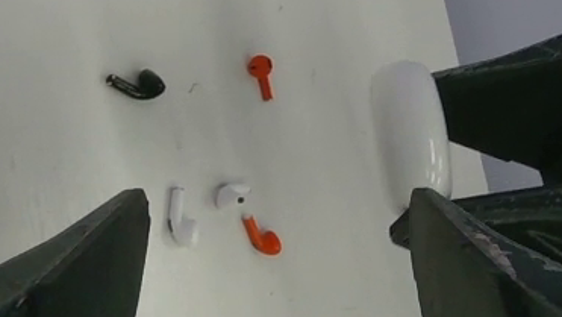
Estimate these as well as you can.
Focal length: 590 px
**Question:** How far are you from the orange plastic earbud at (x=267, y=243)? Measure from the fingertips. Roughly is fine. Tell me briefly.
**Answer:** Close to 0.22 meters.

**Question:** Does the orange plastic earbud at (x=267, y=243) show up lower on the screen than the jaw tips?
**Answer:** Yes.

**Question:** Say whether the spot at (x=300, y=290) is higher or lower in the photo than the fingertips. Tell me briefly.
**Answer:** In the photo, the spot at (x=300, y=290) appears lower than the fingertips.

